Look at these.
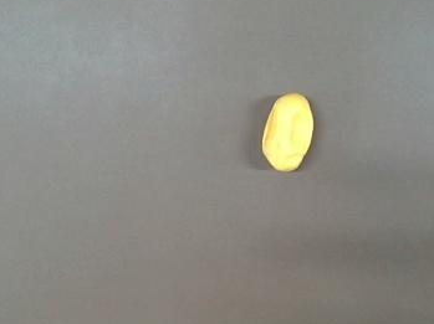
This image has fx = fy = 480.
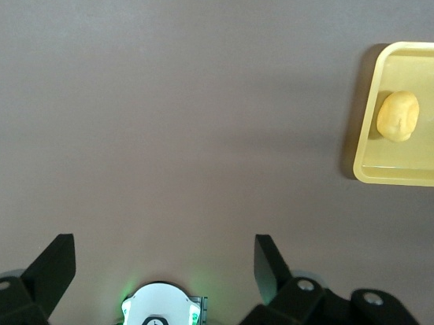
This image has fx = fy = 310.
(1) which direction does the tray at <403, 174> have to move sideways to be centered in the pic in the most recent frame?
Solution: left
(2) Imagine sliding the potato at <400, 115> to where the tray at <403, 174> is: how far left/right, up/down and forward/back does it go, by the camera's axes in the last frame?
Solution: 1.8 in right, 4.3 in down, 2.2 in forward
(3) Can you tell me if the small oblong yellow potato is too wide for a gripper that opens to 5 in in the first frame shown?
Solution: no
